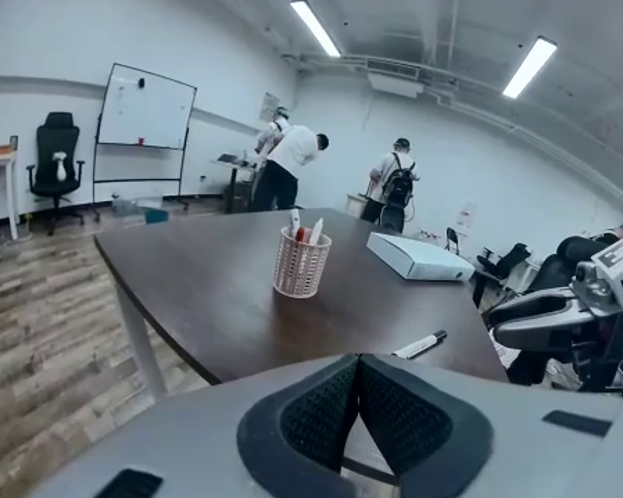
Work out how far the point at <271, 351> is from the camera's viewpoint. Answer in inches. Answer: roughly 9.4 inches
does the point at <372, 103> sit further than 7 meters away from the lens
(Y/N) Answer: N
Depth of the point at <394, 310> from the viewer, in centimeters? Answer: roughly 37.7 centimeters
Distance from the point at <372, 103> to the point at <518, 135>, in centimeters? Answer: roughly 277.9 centimeters
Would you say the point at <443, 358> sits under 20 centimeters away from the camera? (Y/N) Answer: N
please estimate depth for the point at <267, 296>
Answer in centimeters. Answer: roughly 34.0 centimeters
